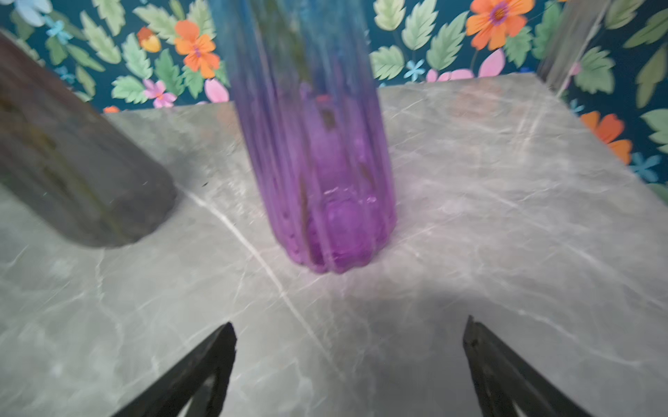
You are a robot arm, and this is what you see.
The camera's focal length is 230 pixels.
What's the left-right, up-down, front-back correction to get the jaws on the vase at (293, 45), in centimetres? left 2.3 cm, up 10.0 cm, forward 5.5 cm
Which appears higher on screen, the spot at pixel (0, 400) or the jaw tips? the jaw tips
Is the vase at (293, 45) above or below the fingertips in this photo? above
